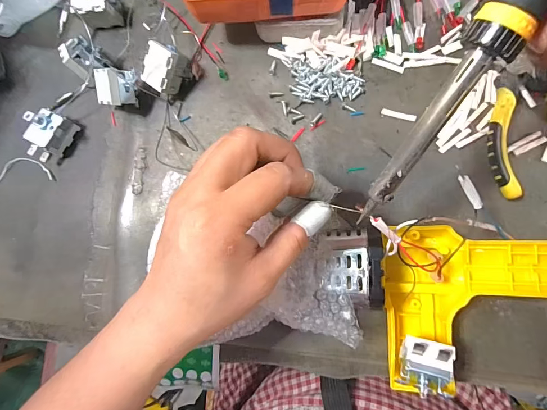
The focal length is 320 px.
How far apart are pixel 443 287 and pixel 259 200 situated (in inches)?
6.95

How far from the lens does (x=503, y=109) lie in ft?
0.810

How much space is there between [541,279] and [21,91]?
488mm

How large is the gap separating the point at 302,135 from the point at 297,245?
13.9 cm

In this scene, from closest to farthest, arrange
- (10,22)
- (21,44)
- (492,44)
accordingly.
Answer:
(492,44) < (10,22) < (21,44)

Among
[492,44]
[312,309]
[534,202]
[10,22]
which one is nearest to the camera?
[492,44]

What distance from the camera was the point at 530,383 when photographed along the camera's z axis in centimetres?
24.5

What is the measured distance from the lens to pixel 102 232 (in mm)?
297

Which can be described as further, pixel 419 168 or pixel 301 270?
pixel 419 168

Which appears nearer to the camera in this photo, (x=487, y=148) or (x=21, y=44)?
(x=487, y=148)

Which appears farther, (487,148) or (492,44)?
(487,148)

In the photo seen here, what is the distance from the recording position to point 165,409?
1.009 meters

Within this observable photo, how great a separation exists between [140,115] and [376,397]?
0.351m

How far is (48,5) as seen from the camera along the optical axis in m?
0.309

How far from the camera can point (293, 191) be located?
161 mm

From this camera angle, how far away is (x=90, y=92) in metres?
0.315

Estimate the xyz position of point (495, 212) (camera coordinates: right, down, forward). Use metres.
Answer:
(0.176, 0.006, 0.253)

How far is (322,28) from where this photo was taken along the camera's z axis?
0.263m

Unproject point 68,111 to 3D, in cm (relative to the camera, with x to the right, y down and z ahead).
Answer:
(-19.9, -9.1, 30.9)

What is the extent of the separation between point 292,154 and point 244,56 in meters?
0.167

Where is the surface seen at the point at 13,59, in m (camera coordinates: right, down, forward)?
(-0.270, -0.151, 0.329)

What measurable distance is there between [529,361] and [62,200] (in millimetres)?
426

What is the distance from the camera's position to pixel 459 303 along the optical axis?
0.750 feet
